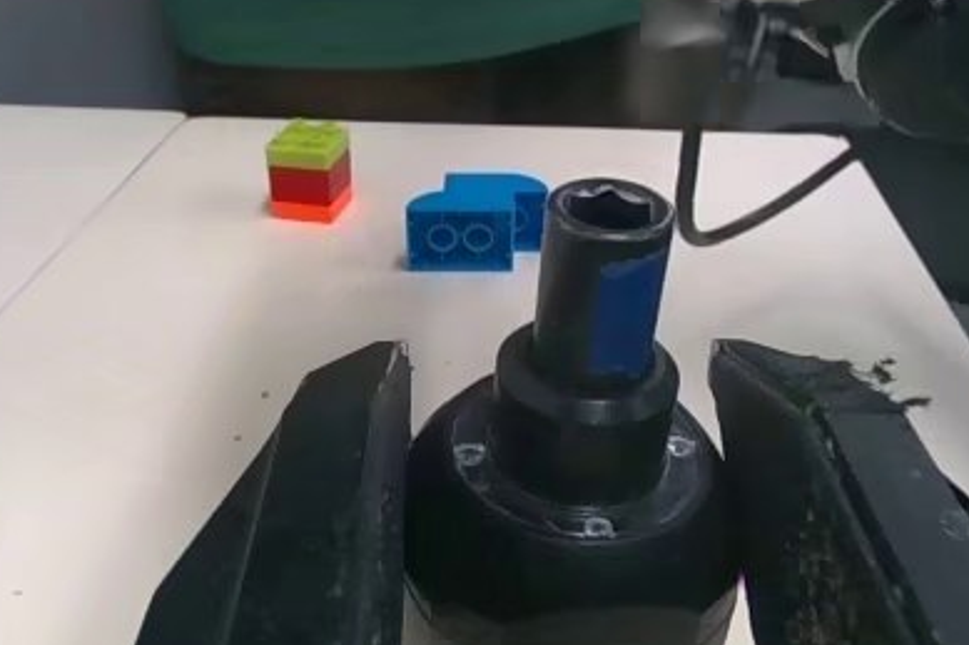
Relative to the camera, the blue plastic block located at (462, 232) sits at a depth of 0.425 m.
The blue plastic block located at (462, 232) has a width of 0.045 m.
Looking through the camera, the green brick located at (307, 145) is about 0.469 m away.
